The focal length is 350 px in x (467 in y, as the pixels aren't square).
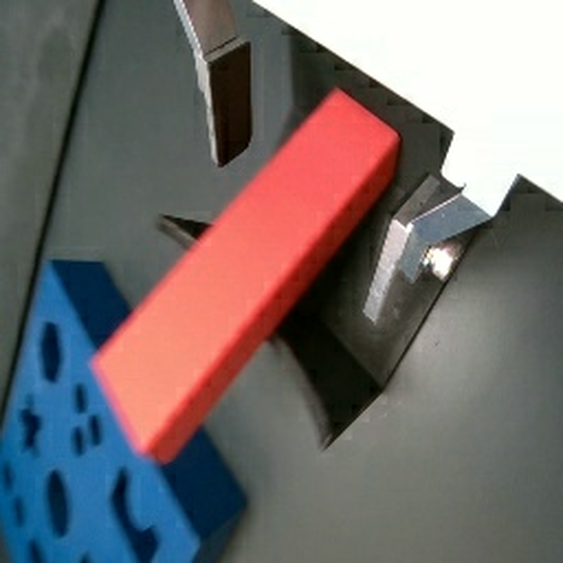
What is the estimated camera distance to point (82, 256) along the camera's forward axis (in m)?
0.362

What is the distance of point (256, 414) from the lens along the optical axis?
0.241 meters

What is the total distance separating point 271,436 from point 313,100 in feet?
0.535

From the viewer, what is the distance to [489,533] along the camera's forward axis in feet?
0.541

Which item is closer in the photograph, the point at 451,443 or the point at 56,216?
the point at 451,443

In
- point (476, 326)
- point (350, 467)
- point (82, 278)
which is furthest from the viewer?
point (82, 278)

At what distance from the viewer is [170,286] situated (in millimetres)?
149

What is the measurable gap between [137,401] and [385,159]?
0.440 ft

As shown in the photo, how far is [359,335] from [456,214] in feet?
0.334

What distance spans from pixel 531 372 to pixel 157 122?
29.3 centimetres

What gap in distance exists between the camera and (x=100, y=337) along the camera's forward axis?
0.273 meters

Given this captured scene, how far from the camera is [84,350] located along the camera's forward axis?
0.880ft

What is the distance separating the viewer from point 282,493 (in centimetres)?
22.9

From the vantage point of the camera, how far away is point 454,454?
0.173 metres

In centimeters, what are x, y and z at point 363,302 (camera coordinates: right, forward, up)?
(4.9, 19.1, -0.8)

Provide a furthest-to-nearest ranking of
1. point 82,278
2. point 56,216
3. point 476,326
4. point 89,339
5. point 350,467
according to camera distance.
point 56,216
point 82,278
point 89,339
point 350,467
point 476,326

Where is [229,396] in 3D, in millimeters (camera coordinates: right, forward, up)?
(-33, 253, -62)

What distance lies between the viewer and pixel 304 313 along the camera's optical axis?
19.7cm

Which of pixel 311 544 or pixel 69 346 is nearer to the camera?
pixel 311 544

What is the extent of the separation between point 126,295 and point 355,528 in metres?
0.242

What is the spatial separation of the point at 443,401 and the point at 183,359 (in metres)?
0.131

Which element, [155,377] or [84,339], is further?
[84,339]

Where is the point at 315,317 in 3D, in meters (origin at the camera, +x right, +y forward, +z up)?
(0.024, 0.203, -0.015)
